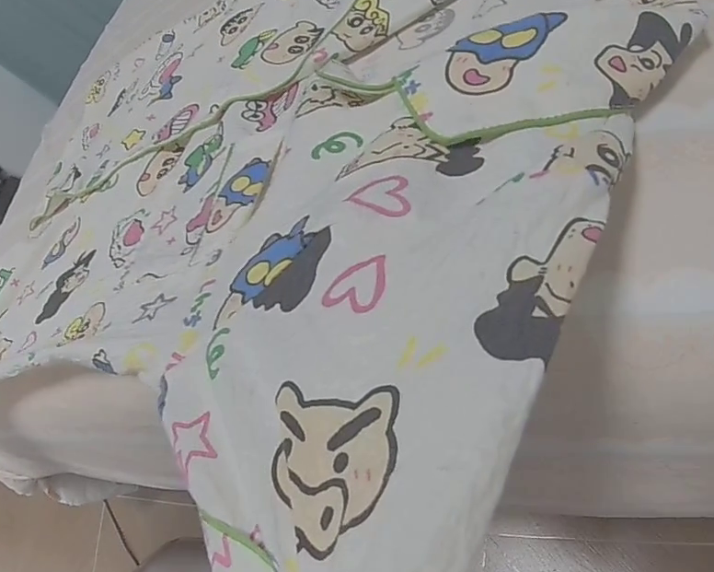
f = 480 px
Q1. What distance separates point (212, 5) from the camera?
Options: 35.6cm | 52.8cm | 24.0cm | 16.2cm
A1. 52.8cm

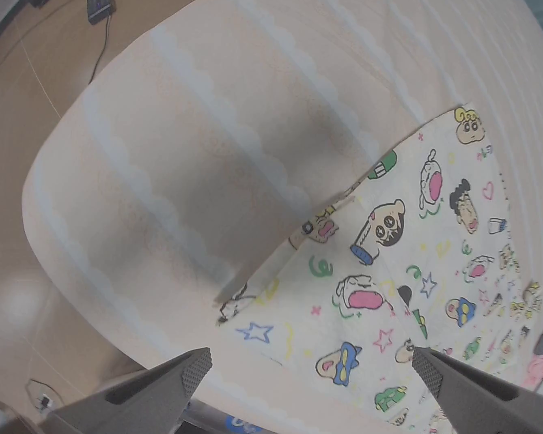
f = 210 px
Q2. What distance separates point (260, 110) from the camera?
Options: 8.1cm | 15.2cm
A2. 15.2cm

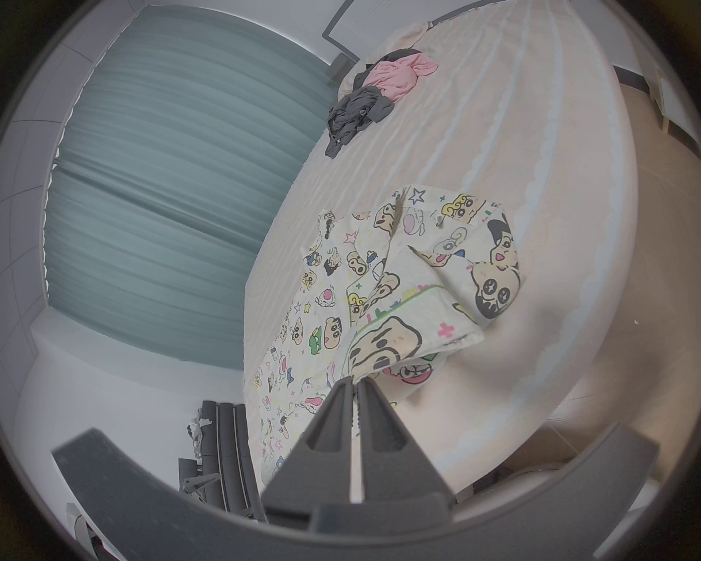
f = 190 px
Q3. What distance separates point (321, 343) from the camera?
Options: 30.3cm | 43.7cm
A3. 30.3cm

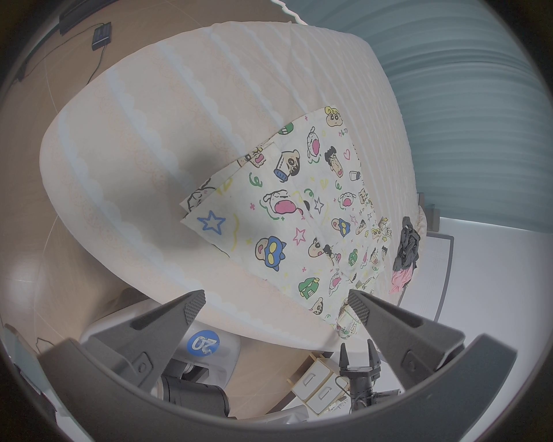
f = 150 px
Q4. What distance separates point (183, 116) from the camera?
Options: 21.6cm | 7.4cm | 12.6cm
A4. 12.6cm

